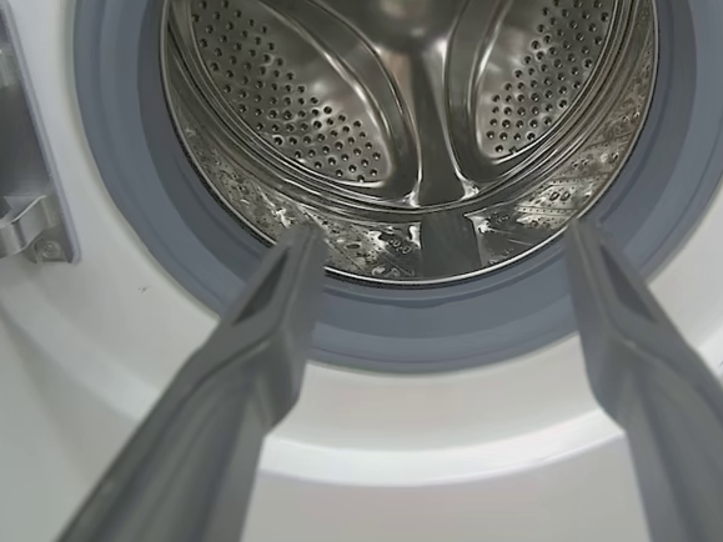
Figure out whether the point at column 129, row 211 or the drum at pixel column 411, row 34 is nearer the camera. the point at column 129, row 211
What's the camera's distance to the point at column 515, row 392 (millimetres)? 418mm
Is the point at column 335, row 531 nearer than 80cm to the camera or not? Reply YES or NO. YES
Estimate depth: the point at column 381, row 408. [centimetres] 43.0cm
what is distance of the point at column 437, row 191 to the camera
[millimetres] 778mm
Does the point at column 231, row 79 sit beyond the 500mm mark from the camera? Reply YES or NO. YES
